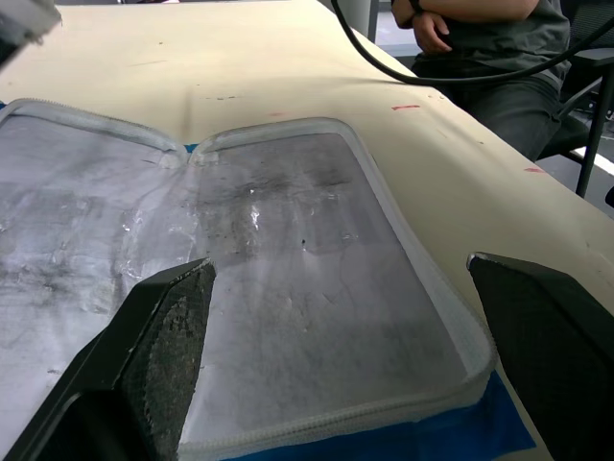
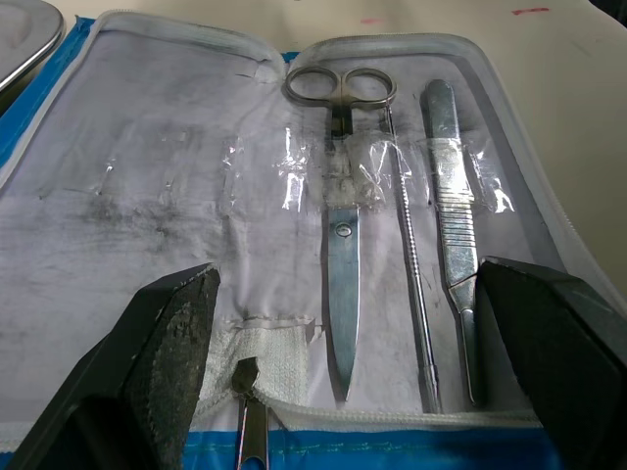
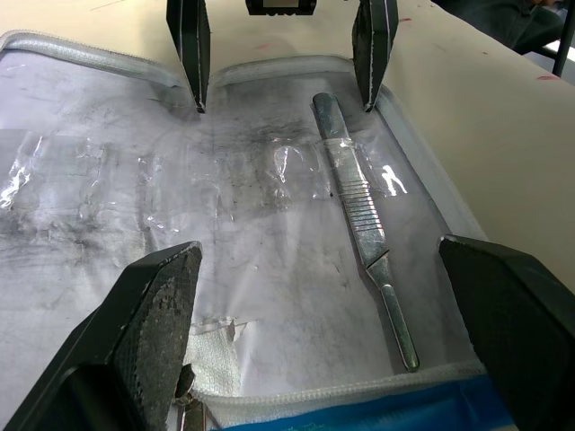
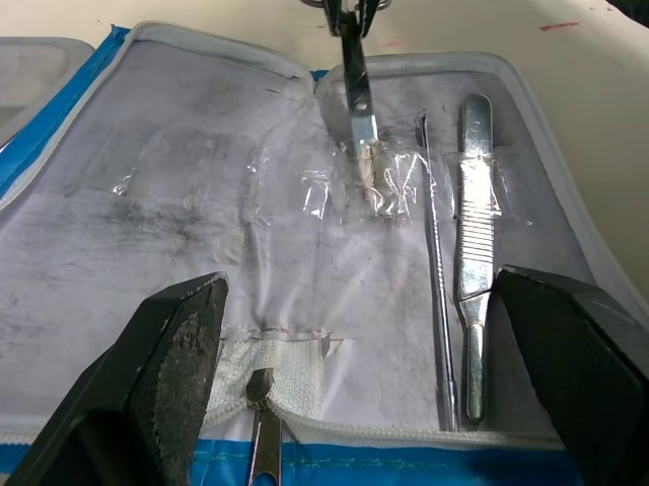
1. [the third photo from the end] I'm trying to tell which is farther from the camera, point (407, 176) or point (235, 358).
Point (407, 176) is the farther one.
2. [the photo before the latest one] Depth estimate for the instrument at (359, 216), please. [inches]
It's 4.3 inches away.
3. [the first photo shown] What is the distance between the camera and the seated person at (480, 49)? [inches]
34.0 inches or so.
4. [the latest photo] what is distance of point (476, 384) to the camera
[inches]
The camera is 3.4 inches from point (476, 384).
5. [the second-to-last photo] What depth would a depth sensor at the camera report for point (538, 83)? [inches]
The depth is 6.2 inches.
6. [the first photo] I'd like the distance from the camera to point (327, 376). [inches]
I'd say 3.7 inches.
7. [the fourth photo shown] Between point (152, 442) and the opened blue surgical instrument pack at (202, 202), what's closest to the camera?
The nearer one is point (152, 442).
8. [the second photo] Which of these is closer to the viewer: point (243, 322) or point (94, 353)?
Closer: point (94, 353)
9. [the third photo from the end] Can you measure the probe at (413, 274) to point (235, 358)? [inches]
approx 2.0 inches
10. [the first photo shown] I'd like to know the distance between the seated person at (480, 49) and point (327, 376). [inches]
Approximately 38.3 inches.
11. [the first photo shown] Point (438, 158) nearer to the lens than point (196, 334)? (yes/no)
no
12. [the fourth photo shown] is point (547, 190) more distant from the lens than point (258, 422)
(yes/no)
yes
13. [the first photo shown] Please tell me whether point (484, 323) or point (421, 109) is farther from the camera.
That's point (421, 109).
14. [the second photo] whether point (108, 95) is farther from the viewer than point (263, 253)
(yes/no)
yes
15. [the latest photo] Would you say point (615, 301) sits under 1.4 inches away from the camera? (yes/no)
no
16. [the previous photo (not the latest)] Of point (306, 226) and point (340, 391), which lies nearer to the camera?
Point (340, 391) is nearer the lens.
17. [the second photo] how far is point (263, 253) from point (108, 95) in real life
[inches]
Looks like 3.4 inches.
